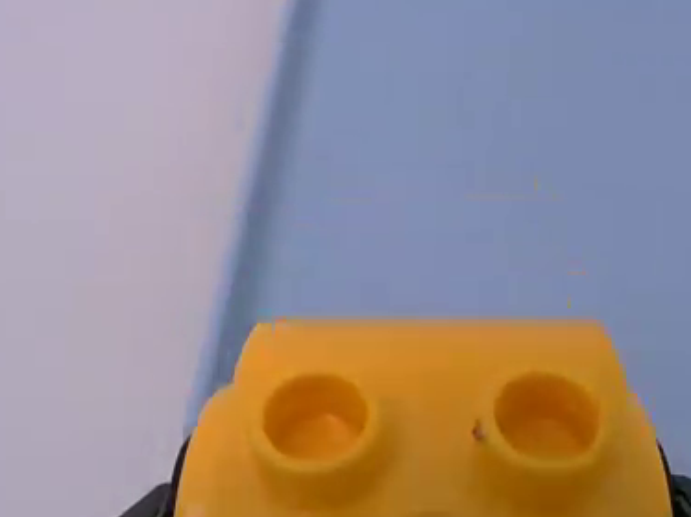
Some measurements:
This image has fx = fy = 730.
Camera-wise, the spot at (385, 360) or the spot at (682, 373), which is closer? -> the spot at (385, 360)
I need to know which of the yellow block at (429, 499) and the spot at (72, 2) is farther from the camera. -> the spot at (72, 2)
which is deeper the spot at (560, 87) or the spot at (215, 383) -> the spot at (560, 87)
Hey, which is nearer the camera, the spot at (263, 248) or the spot at (551, 15)? -> the spot at (263, 248)
How far apart are the yellow block at (429, 499) and the spot at (263, 248) in real space, point to point? -> 11.9 cm
